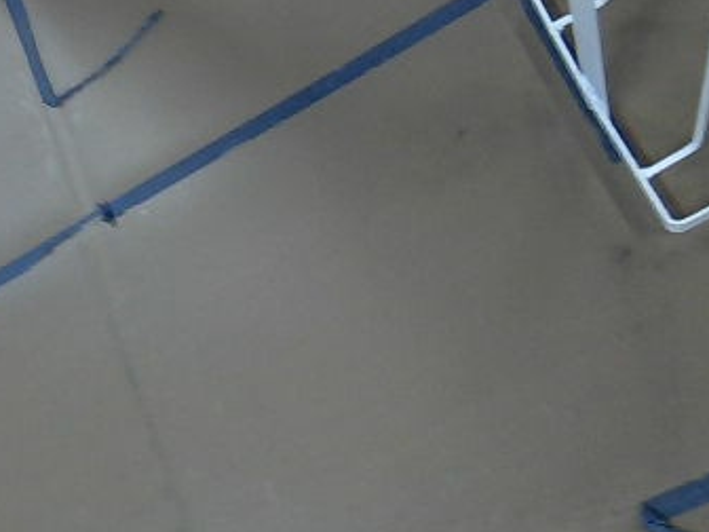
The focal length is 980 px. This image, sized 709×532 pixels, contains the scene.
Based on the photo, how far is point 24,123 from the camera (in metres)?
0.534

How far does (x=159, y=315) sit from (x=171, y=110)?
0.355 ft

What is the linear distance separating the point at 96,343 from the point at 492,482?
210mm

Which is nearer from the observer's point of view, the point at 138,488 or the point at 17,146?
the point at 138,488

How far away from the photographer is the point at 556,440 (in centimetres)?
42.2

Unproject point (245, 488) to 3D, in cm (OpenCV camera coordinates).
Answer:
(-5.1, 10.4, 45.5)

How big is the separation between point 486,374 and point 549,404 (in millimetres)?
29

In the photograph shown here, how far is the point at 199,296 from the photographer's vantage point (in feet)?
1.581

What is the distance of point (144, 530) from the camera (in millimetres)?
465

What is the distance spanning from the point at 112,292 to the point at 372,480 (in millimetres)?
166

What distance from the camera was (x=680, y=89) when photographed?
1.432ft

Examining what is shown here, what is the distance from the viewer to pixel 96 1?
0.536m

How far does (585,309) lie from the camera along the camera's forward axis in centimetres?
42.9

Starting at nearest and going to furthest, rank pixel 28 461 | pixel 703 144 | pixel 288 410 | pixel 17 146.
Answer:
pixel 703 144 → pixel 288 410 → pixel 28 461 → pixel 17 146

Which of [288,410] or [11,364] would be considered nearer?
[288,410]

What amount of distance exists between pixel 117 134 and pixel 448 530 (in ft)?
0.867

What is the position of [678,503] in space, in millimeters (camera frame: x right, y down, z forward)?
(128, 95, 404)

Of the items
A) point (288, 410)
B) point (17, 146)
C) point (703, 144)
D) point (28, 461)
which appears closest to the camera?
point (703, 144)

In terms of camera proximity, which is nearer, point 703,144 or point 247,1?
point 703,144

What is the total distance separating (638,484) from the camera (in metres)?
0.409

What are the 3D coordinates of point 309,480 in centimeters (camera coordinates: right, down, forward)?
(-2.1, 9.8, 44.7)

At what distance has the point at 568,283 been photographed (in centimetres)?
43.4

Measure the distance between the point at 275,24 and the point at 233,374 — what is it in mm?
179
